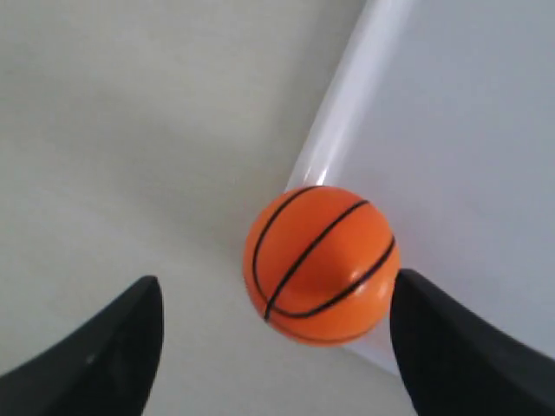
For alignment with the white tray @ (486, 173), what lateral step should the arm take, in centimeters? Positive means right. 8.9
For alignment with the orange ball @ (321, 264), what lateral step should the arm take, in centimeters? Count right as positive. 1.4
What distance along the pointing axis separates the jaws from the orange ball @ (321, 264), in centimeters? 2.4
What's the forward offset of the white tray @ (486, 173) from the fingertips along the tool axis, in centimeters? 7.3
